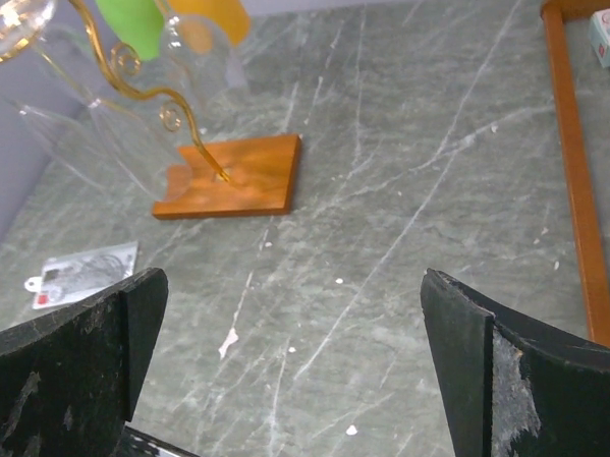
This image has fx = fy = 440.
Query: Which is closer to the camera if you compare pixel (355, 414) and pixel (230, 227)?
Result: pixel (355, 414)
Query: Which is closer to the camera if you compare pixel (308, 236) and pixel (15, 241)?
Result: pixel (308, 236)
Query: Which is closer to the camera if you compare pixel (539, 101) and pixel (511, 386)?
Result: pixel (511, 386)
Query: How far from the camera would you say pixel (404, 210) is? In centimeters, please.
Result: 52.7 cm
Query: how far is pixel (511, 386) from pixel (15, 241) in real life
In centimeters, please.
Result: 85.1 cm
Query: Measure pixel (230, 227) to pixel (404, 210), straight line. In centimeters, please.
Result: 23.5 cm
